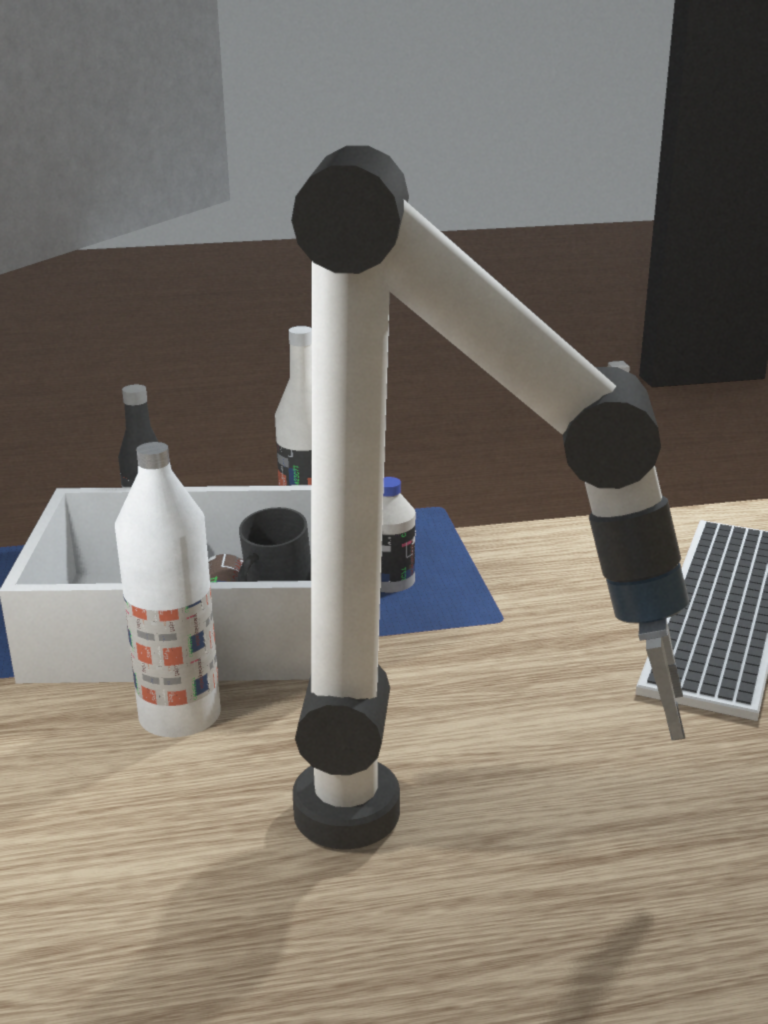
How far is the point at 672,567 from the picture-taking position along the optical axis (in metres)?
0.978

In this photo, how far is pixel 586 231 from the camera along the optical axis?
5879 mm

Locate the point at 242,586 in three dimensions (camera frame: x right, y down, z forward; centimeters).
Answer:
(-15.4, 8.1, 127.1)

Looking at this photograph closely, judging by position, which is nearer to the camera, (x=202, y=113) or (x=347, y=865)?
(x=347, y=865)

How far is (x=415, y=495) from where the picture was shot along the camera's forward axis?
3147 mm

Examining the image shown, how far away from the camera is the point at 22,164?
5.207m

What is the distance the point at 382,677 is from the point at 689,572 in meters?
0.580

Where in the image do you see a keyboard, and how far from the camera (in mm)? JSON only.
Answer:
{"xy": [721, 623], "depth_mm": 1392}

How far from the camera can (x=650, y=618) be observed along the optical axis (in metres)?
0.983

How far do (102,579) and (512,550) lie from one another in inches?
21.53

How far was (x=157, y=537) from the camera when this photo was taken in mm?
1126

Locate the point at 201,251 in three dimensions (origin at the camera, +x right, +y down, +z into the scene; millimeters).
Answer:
(-868, -1240, 5570)

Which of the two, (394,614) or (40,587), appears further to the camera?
(394,614)

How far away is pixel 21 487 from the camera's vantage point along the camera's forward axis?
3212mm

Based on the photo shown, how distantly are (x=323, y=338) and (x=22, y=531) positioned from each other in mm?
2273

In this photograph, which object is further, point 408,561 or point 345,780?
point 408,561

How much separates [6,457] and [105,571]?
6.596 feet

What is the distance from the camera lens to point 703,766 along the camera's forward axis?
3.869 ft
